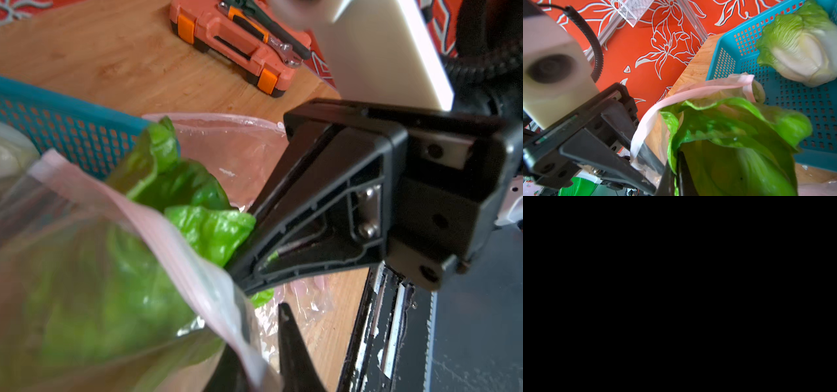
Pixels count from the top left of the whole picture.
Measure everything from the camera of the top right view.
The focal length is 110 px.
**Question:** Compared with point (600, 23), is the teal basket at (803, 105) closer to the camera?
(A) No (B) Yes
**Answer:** (B) Yes

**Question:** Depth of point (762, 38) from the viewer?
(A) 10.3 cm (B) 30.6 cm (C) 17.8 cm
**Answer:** (B) 30.6 cm

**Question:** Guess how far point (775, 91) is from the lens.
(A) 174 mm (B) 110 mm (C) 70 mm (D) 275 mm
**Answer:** (D) 275 mm

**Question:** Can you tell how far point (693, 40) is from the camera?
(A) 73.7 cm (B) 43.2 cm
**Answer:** (A) 73.7 cm

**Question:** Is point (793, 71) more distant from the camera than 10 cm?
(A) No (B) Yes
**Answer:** (B) Yes

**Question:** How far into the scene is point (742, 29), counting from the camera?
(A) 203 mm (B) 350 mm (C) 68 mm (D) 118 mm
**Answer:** (B) 350 mm

